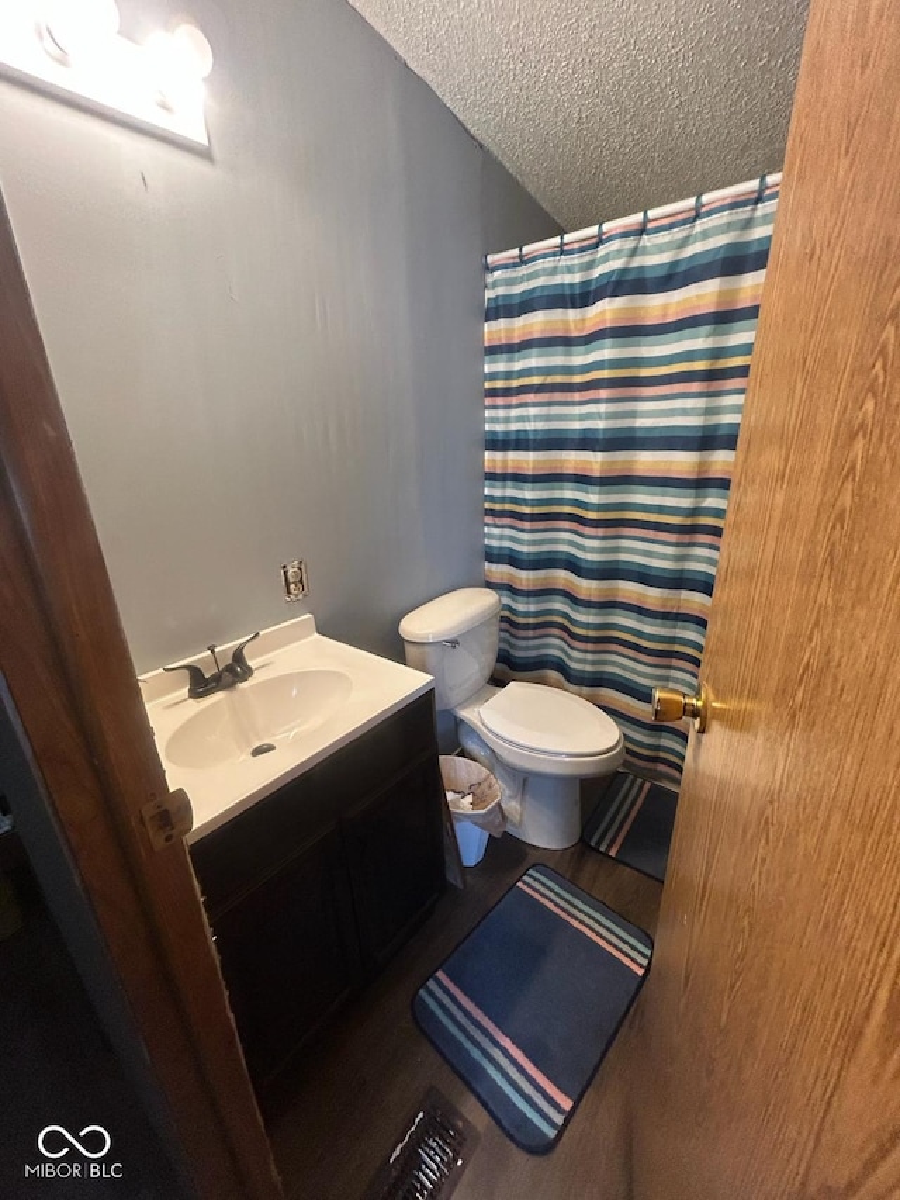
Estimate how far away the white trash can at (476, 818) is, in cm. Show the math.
Edge pixels: (454, 755), (476, 866)
Actual span ~ 37.1 cm
Apparent span = sqrt((476 - 454)**2 + (866 - 755)**2) = 113 px
Focal length ~ 490 px
Distance = focal length * actual span / apparent span = 490 * 37.1 / 113 = 160.9 cm
